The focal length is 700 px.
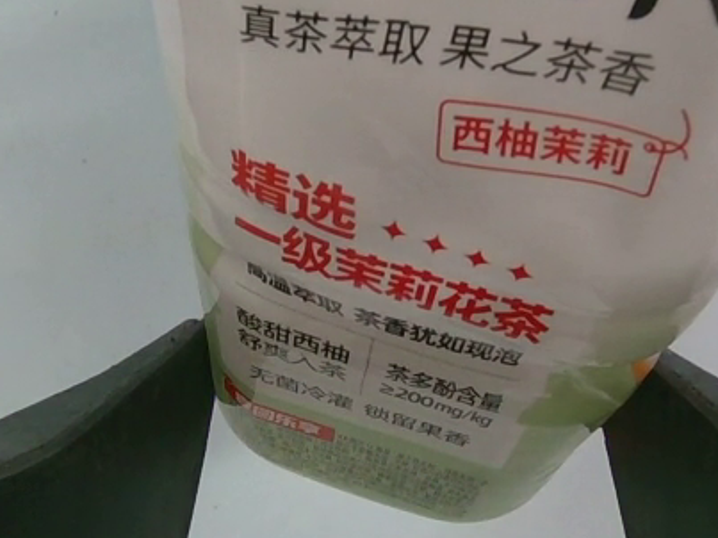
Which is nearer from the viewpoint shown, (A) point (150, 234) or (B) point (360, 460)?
(B) point (360, 460)

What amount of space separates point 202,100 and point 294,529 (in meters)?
0.220

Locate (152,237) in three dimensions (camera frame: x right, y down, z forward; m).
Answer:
(-0.076, -0.012, 0.264)

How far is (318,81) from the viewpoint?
0.243ft

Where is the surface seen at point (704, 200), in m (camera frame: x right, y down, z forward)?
(0.037, -0.007, 0.072)

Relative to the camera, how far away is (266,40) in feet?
0.238

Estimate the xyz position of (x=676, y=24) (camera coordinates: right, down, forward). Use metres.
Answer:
(0.028, -0.022, 0.059)

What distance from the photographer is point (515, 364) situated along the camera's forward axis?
0.101 m

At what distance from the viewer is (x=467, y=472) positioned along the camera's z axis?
135 mm

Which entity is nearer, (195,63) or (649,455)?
(195,63)

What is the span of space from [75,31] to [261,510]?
192 millimetres

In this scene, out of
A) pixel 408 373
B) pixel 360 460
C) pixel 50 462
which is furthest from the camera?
pixel 360 460

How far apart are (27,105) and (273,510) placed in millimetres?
172

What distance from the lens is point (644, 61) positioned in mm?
62

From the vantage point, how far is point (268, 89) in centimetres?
7.7

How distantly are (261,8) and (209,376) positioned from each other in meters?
0.089

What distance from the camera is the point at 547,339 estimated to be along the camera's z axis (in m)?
0.095

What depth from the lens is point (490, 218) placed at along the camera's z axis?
81 mm

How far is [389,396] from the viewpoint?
0.388 ft

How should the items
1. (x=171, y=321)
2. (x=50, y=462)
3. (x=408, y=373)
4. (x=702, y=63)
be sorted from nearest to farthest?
(x=702, y=63) → (x=50, y=462) → (x=408, y=373) → (x=171, y=321)

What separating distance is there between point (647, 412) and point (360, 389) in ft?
0.156

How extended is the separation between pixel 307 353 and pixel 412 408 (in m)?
0.021

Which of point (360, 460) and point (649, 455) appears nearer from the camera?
point (649, 455)
